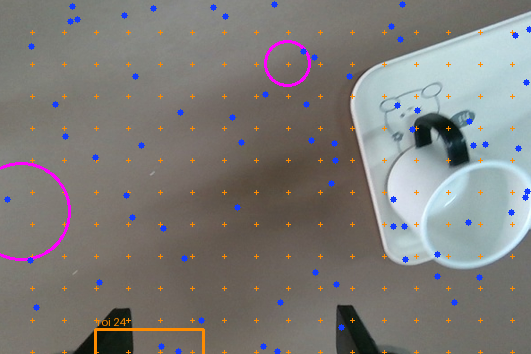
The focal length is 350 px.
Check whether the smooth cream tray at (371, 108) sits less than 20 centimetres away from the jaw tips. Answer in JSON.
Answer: {"result": false}
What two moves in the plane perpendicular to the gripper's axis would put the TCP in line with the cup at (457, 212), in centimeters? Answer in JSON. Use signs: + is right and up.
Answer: {"right_cm": 22, "up_cm": 2}
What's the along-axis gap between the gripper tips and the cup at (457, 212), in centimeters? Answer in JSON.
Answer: {"result_cm": 20}
